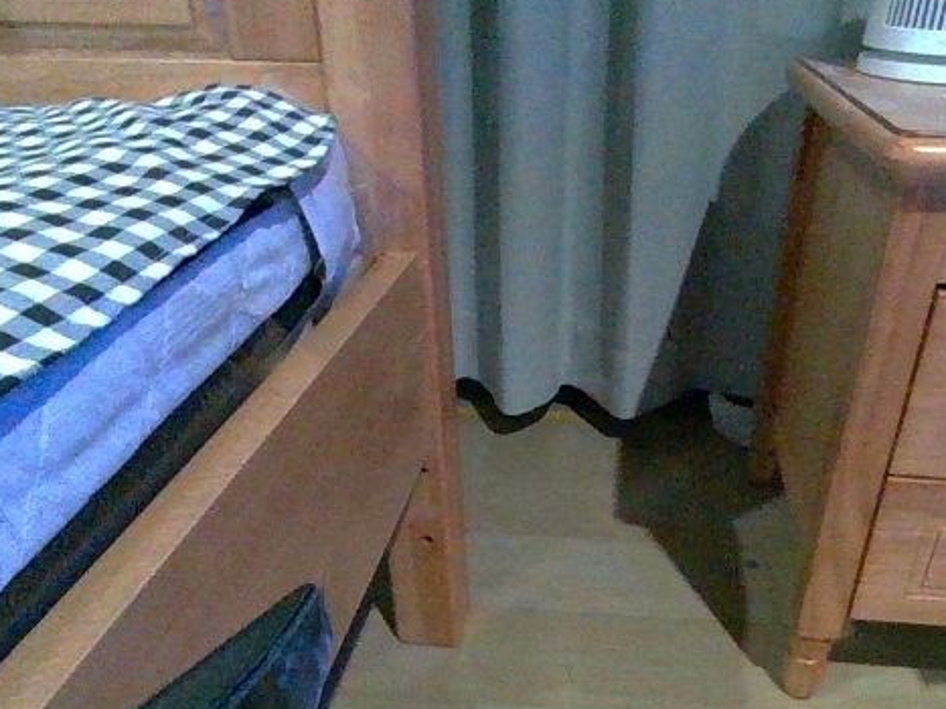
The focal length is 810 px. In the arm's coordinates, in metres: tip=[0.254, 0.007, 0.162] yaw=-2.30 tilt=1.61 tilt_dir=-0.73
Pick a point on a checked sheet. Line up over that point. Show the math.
Checked sheet: at (90, 219)
Going straight down, the gripper lands: below the picture
Offset right in the picture ≈ -0.198 m
Offset up in the picture ≈ 0.237 m
Picture right, in the arm's axes = (cos(yaw), sin(yaw)) = (cos(-2.30), sin(-2.30)) = (-0.666, -0.746)
Picture up, in the arm's axes = (-sin(yaw), cos(yaw)) = (0.746, -0.666)
Move = offset right × picture right + offset up × picture up = -0.198 × (-0.666, -0.746) + 0.237 × (0.746, -0.666) = (0.309, -0.010) m
Target = tip + move = (0.254, 0.007) + (0.309, -0.010) = (0.563, -0.003) m
Length of the move = √(0.309² + (-0.010)²) = 0.309 m
Lined up before moving (within 0.02 m)? 0.309 ≥ 0.02, so no
